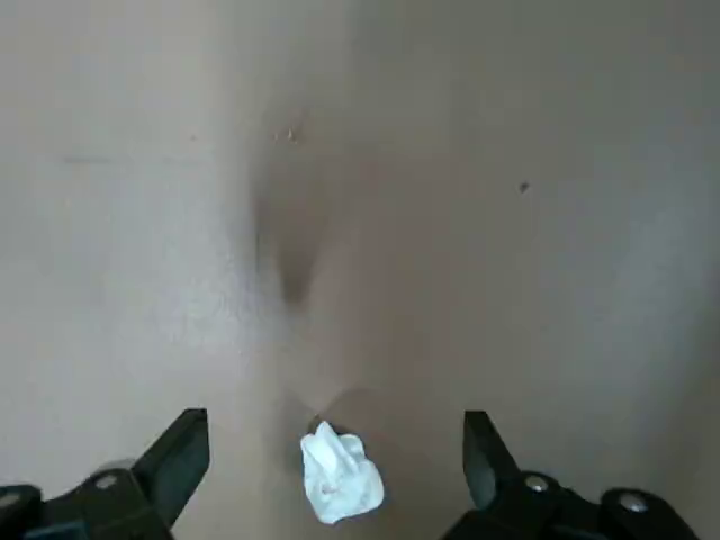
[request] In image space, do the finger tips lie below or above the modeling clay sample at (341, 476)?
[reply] above
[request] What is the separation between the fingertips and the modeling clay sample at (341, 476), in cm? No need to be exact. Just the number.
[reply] 7
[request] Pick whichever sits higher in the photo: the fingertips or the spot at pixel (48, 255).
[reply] the spot at pixel (48, 255)
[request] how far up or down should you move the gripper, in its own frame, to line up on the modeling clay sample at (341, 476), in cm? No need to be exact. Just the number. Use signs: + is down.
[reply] 5
